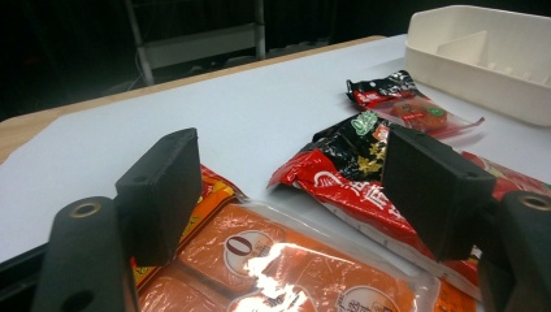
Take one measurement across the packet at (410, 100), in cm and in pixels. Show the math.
Actual size ≈ 15.3 cm
Endpoints: (361, 81), (473, 125)
Size in pixels = √((473 − 361)² + (125 − 81)²) = 120 px
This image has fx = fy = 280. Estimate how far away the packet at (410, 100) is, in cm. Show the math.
Distance from the camera = focal length × actual size / size in pixels = 280 × 15.3 / 120 = 35.7 cm
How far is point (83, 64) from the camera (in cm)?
178.2
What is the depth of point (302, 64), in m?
0.514
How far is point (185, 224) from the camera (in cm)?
8.9
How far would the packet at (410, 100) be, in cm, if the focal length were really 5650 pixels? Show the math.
Distance from the camera = focal length × actual size / size in pixels = 5650 × 15.3 / 120 = 720.4 cm
